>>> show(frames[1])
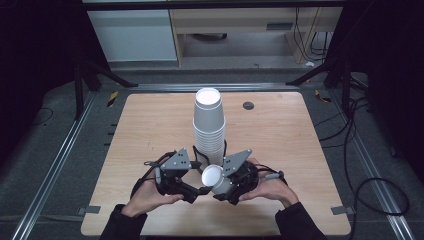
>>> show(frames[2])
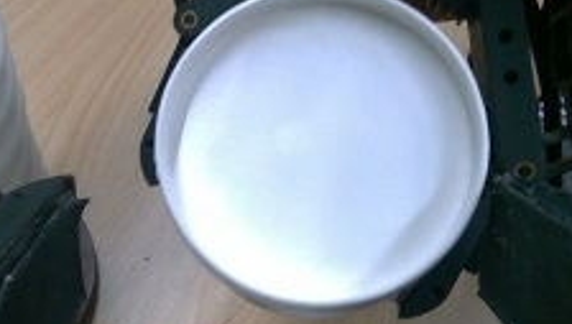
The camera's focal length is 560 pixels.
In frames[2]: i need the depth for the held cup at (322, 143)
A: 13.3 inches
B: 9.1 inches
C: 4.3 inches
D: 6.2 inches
C: 4.3 inches
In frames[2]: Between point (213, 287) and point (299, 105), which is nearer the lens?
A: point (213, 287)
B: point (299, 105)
B: point (299, 105)
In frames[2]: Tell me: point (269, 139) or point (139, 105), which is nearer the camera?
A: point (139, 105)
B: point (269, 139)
B: point (269, 139)
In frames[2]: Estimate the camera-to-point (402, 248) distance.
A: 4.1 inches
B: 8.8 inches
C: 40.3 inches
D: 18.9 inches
A: 4.1 inches
